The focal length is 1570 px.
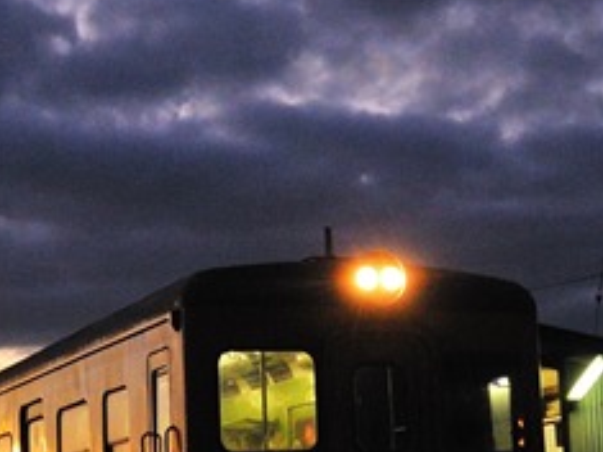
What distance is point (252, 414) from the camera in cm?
1057

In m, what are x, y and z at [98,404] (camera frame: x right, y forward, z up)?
(-1.53, 11.78, -1.35)

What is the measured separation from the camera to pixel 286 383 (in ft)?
35.2

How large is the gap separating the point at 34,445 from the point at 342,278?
12.5 ft

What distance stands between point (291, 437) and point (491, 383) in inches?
62.8

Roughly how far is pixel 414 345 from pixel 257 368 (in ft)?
3.79

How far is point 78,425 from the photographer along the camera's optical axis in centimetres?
1219

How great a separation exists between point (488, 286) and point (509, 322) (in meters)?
0.30

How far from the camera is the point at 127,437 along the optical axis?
36.8 ft

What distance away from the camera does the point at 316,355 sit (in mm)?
10755

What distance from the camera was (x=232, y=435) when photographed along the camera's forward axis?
34.2ft

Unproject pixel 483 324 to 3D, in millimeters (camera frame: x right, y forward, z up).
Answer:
(1286, 11273, -705)

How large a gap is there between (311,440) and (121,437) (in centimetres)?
156

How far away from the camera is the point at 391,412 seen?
35.6 ft

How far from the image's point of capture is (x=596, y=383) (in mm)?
17847

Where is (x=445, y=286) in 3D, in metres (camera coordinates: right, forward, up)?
(1.01, 11.25, -0.43)

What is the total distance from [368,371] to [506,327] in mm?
1171

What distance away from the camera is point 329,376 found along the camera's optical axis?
423 inches
